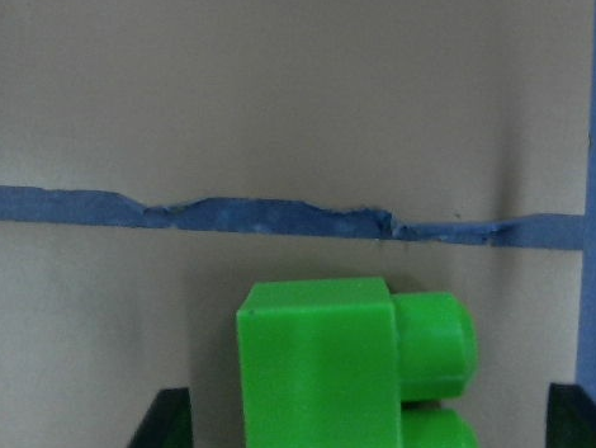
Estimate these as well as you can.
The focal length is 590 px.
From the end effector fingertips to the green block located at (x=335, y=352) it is 29 millimeters.
